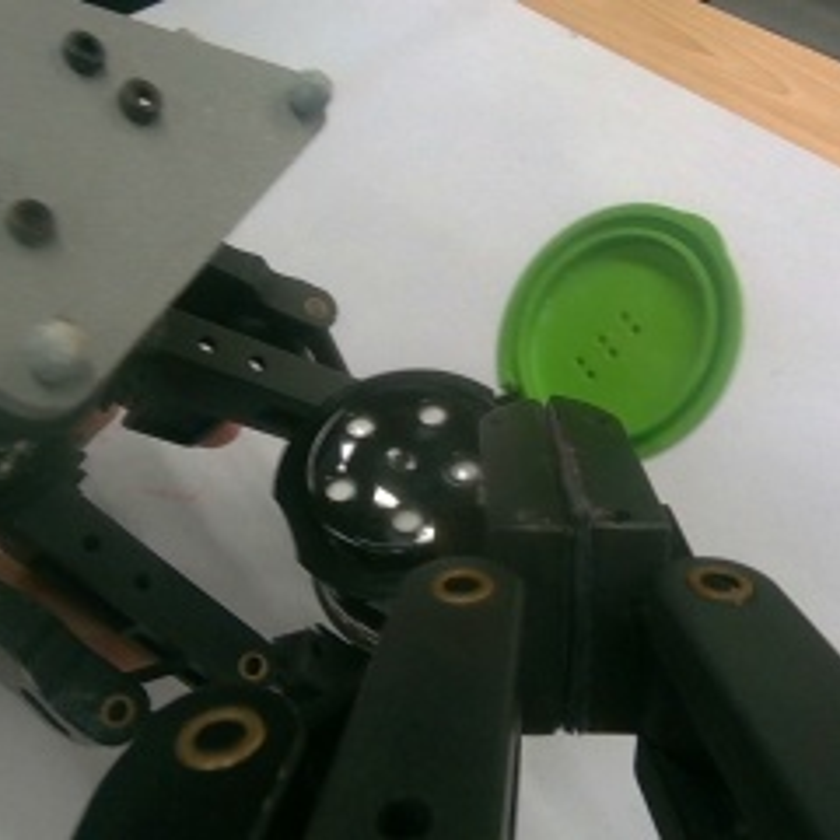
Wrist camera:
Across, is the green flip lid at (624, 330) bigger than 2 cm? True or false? true
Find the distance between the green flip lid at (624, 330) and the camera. roughly 11.8 cm
